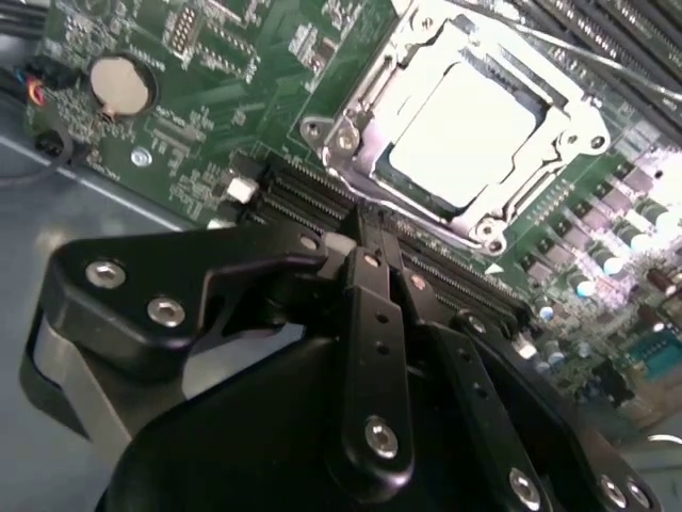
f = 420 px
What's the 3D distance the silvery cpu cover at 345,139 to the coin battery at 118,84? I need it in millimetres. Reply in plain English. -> The distance from the silvery cpu cover at 345,139 to the coin battery at 118,84 is 82 mm.
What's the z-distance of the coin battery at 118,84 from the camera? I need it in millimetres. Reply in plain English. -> The depth at the coin battery at 118,84 is 148 mm.
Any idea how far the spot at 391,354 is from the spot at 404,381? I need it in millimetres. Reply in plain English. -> The estimated distance from the spot at 404,381 to the spot at 391,354 is 7 mm.
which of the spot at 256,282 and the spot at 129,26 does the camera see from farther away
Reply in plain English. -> Comparing how far the spot at 256,282 and the spot at 129,26 are from the camera, the farther is the spot at 129,26.
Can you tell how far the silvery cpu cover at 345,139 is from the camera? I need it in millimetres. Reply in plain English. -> The depth at the silvery cpu cover at 345,139 is 157 mm.
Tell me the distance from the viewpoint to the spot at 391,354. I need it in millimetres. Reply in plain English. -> The range from the camera to the spot at 391,354 is 82 mm.
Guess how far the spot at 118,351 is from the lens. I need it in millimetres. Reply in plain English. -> The range from the camera to the spot at 118,351 is 66 mm.
